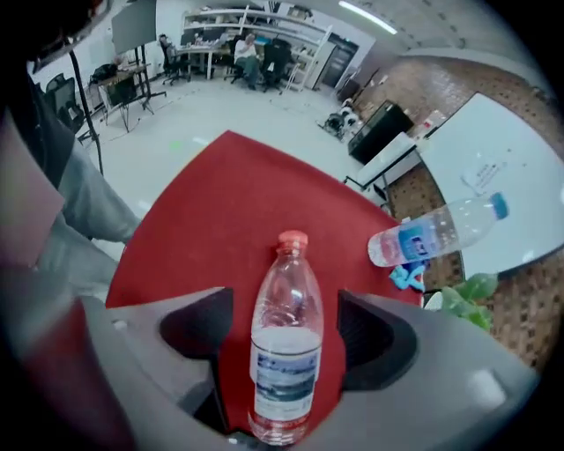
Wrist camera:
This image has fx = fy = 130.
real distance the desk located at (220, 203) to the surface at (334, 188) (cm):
21.0
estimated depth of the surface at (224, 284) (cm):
13.7
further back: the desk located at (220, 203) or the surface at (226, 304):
desk located at (220, 203)
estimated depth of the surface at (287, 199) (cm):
21.1
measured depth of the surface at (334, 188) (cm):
25.3
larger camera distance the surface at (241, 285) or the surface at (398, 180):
surface at (398, 180)
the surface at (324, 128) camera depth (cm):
207.0
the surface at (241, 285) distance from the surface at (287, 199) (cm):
14.2
